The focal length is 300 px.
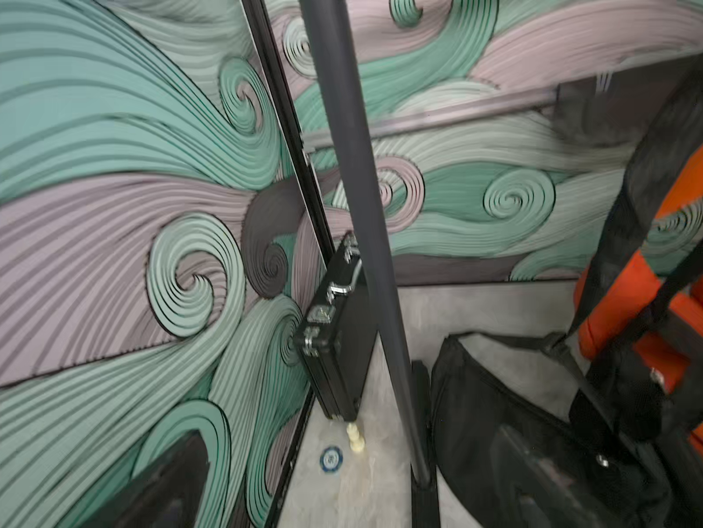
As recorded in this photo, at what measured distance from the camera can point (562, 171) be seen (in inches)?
23.64

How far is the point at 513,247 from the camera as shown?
27.90 inches

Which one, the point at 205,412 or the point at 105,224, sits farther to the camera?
the point at 205,412

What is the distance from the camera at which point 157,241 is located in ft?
1.091

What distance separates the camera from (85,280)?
0.261 meters

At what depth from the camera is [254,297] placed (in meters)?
0.500

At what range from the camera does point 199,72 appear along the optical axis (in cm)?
41.3

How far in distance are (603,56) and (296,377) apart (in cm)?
76.3

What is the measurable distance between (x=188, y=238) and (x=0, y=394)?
0.210m

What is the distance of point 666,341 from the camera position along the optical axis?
0.761ft

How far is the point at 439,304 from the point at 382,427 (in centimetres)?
30.4

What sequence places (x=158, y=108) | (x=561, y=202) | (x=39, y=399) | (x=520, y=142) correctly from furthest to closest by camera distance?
(x=561, y=202) > (x=520, y=142) > (x=158, y=108) > (x=39, y=399)

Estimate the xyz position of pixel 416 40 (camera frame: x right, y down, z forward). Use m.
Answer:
(0.114, -0.366, 0.528)

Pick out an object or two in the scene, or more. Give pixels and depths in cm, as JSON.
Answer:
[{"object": "small pawn", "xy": [356, 441], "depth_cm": 48.5}, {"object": "chip", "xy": [331, 459], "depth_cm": 49.1}]

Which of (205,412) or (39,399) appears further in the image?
(205,412)

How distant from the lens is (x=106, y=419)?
269mm

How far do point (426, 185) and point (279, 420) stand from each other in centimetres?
54.7

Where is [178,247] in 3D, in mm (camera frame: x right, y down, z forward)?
(-211, -19, 358)
